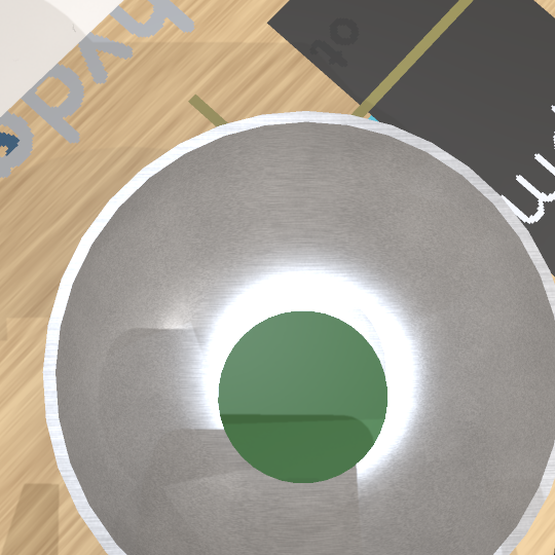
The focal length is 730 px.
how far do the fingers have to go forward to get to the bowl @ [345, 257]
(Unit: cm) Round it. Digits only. 10
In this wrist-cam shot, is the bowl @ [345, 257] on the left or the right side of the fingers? right
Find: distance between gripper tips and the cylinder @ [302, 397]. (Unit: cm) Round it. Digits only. 4
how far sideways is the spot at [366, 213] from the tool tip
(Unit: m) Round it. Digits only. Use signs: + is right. 0.03
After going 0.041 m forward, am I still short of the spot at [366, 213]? yes
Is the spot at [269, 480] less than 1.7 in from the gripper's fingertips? no
